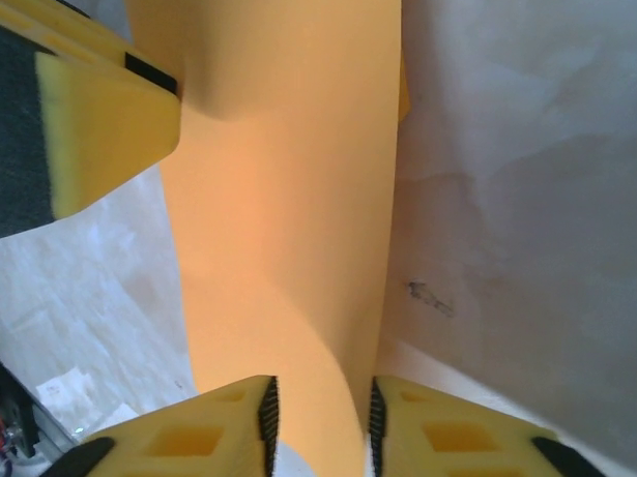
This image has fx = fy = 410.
Work out how far the paper at column 291, row 196 is from the camera's viewpoint. Measure in cm. Number only.
Answer:
11.5
Is the camera closer to the surface at column 62, row 231 than to the surface at column 556, row 394? Write 1 for yes and 0 for no.
Answer:
0
Depth of the surface at column 160, row 67 from the viewer? Measure in cm. Number only.
Answer:
12.5
